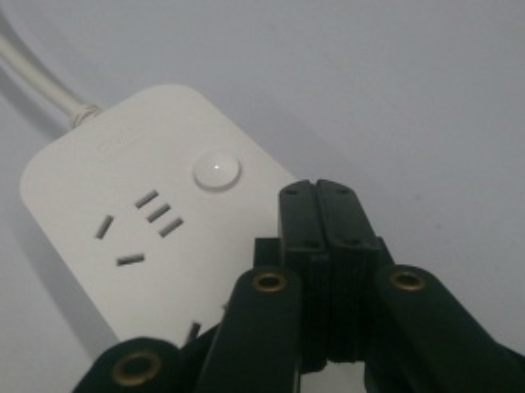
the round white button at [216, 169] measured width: 1.5 centimeters
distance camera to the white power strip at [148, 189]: 12.5 centimeters
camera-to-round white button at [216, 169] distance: 12.7 centimeters
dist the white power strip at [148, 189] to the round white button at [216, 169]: 2.2 centimeters
